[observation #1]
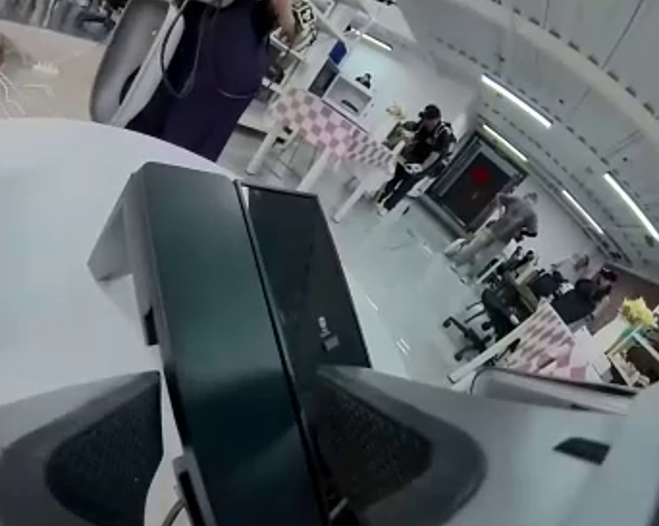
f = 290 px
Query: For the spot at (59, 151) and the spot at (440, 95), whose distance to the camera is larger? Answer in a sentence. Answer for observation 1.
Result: Given the spot at (59, 151) and the spot at (440, 95), the farther one from the lens is the spot at (440, 95).
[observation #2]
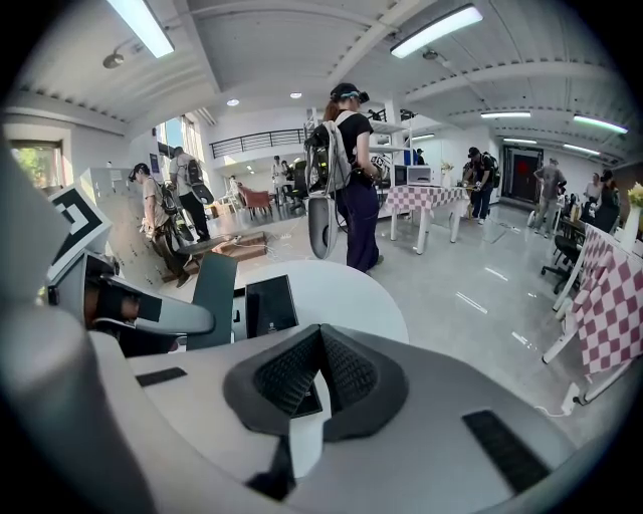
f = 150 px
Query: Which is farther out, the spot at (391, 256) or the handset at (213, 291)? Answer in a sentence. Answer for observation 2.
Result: Of the spot at (391, 256) and the handset at (213, 291), the more remote from the camera is the spot at (391, 256).
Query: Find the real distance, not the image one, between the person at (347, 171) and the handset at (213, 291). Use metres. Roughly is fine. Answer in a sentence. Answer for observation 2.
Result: Measured in 3D, the distance from the person at (347, 171) to the handset at (213, 291) is 0.9 m.
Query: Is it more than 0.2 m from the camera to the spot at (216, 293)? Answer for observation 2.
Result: Nope.
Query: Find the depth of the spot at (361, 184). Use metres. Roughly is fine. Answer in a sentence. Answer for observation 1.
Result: The z-distance from the camera to the spot at (361, 184) is 2.5 m.
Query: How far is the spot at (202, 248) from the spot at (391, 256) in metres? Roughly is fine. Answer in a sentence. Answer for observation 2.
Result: Taking depth into account, the spot at (202, 248) and the spot at (391, 256) are 3.0 m apart.
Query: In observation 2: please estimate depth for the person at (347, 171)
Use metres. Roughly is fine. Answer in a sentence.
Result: Measured from the camera, the person at (347, 171) is 0.8 m away.
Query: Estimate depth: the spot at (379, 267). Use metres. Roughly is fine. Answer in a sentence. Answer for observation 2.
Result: The z-distance from the camera to the spot at (379, 267) is 1.6 m.
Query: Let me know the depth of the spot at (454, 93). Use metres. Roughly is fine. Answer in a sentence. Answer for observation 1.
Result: The estimated depth of the spot at (454, 93) from the camera is 4.9 m.
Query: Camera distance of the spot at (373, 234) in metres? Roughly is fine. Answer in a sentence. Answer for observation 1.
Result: The distance from the camera to the spot at (373, 234) is 3.2 m.
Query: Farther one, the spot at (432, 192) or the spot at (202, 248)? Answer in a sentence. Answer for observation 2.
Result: Between the spot at (202, 248) and the spot at (432, 192), the one that lies farther from the camera is the spot at (202, 248).
